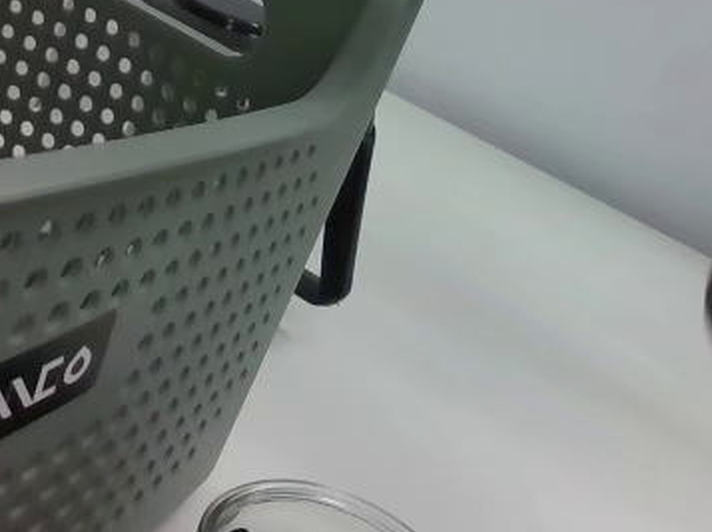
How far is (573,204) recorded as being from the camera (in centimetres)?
90.6

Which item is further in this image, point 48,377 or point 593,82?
point 593,82

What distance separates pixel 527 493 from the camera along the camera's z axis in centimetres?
50.0

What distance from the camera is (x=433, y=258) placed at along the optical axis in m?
0.698

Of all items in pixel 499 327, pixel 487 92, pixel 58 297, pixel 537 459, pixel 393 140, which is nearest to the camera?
pixel 58 297

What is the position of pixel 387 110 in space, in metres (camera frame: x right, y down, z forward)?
(0.025, -0.122, 0.948)

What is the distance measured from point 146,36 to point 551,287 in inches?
14.44

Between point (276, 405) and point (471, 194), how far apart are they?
1.258ft

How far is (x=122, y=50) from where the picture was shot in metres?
0.432

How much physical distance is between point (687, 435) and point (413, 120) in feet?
1.356

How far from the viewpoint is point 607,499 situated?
520mm

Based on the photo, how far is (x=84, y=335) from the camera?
0.256 m

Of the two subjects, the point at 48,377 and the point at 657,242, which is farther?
the point at 657,242

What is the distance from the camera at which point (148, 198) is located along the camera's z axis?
0.249 meters

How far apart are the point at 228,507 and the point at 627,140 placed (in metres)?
0.700

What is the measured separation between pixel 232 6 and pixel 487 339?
0.721ft

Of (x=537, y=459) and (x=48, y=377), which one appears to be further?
(x=537, y=459)

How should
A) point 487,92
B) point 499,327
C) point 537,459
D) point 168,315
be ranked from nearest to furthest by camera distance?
point 168,315 < point 537,459 < point 499,327 < point 487,92

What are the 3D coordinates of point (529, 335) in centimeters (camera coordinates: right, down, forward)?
(9.2, 3.7, 64.8)

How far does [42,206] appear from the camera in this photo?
0.213 metres

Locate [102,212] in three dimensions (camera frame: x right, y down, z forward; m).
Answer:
(-0.049, -0.010, 0.233)

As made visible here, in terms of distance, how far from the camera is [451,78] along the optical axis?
39.79 inches

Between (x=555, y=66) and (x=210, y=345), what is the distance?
701mm
